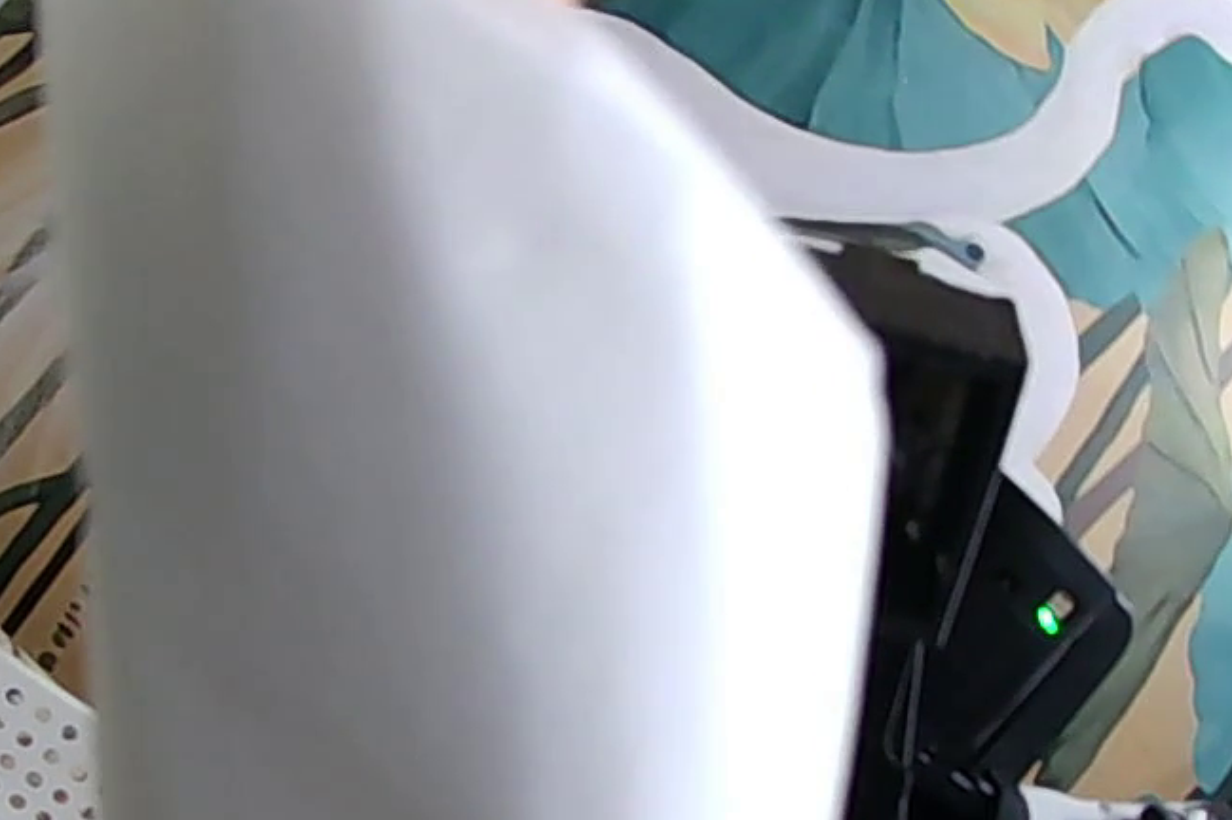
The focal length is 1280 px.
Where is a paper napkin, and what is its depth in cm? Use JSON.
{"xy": [443, 524], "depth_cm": 5.1}
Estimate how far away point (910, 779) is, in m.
0.24
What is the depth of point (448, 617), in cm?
5.2
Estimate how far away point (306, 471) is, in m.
0.05
